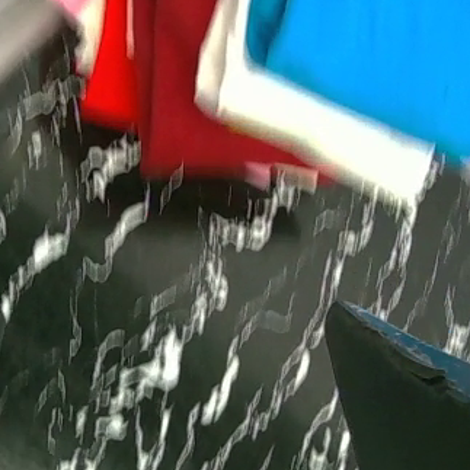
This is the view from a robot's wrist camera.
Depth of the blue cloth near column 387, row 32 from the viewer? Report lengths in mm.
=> 355
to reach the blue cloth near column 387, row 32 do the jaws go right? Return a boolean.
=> true
